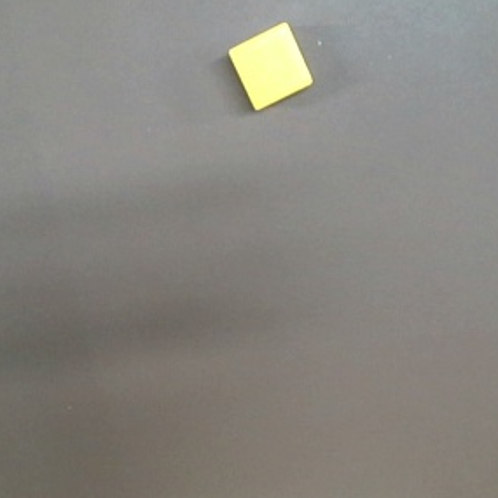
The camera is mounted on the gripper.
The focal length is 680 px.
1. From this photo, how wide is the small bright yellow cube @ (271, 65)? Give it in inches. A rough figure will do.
It measures about 2 inches.
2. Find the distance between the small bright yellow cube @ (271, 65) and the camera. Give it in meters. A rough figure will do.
The depth is 0.52 meters.
